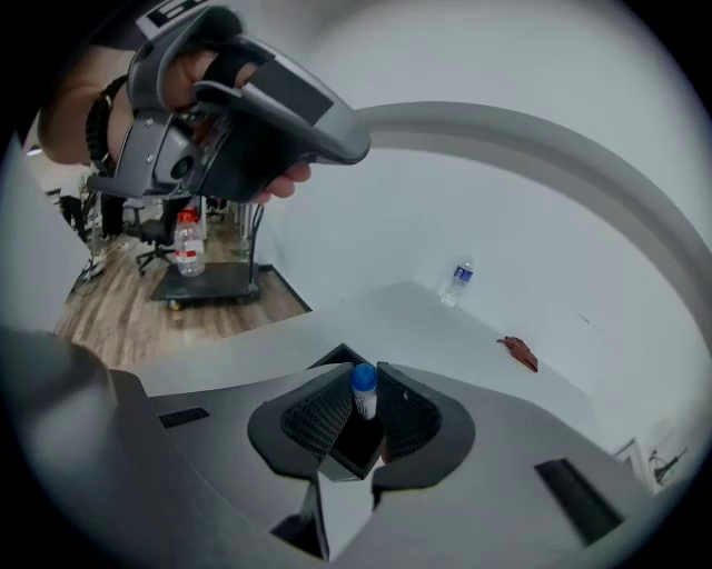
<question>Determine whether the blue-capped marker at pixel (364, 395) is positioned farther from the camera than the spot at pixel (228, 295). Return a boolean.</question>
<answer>false</answer>
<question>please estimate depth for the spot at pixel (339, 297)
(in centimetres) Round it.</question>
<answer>104 cm</answer>
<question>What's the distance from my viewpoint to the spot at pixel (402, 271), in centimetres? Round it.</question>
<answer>74 cm</answer>
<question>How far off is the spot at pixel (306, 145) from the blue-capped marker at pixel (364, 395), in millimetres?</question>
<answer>159 mm</answer>
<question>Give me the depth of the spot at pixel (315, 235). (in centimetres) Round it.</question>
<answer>109 cm</answer>
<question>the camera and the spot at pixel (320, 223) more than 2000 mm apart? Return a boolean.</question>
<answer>false</answer>
